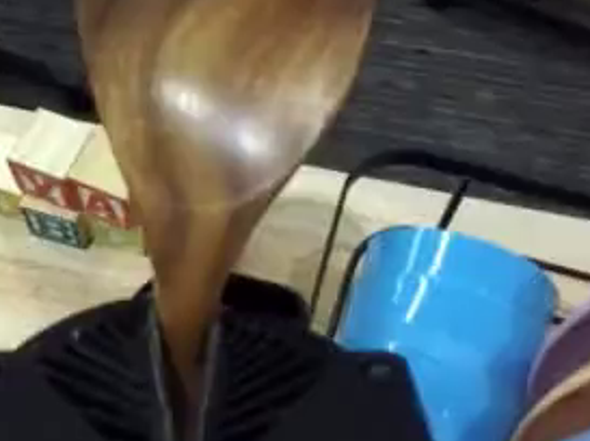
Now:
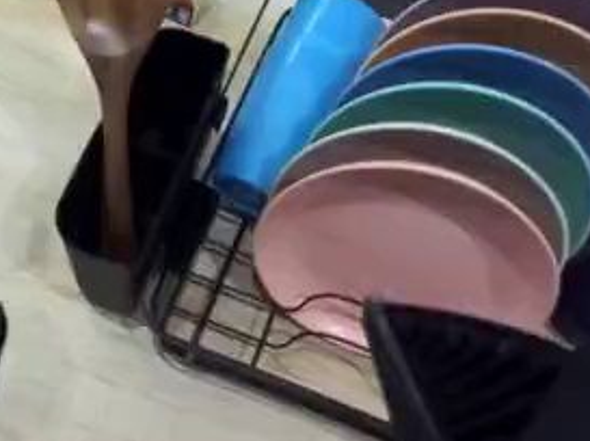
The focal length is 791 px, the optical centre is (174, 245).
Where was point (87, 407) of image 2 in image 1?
out of view
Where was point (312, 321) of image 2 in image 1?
out of view
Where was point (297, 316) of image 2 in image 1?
out of view
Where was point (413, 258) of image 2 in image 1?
out of view
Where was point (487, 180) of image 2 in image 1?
out of view
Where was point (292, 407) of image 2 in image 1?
out of view
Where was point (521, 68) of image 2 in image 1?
out of view
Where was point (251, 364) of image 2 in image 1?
out of view
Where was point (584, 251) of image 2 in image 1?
out of view
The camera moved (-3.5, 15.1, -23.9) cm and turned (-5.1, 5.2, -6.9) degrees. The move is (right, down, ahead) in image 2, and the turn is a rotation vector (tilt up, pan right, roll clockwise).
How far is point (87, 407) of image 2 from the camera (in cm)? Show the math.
Match in image 1: out of view, so can't triangulate
Depth: about 51.0 cm
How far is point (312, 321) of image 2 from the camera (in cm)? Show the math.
Match in image 1: out of view, so can't triangulate
Depth: about 53.3 cm
